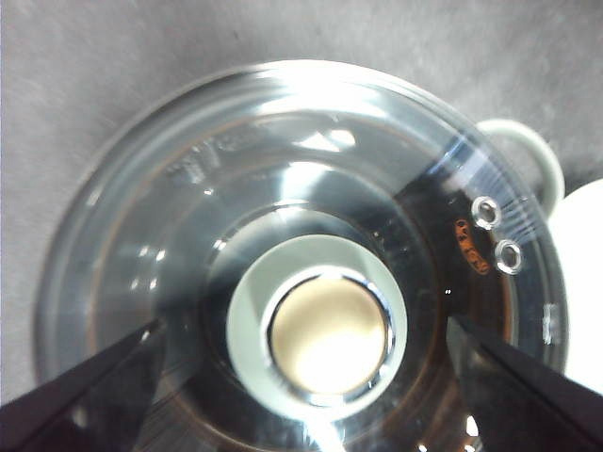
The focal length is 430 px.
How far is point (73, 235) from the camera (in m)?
0.193
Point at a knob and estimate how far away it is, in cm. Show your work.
Pixel: (318, 326)
Endpoints: (279, 369), (378, 303)
Size in the image = sqrt((378 - 279)^2 + (369 - 303)^2) = 119 px
Physical size ≈ 4.0 cm
Depth = focal length * physical size / size in the image = 430 * 4.0 / 119 = 14.5 cm
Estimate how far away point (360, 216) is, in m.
0.306
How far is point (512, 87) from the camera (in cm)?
37.6
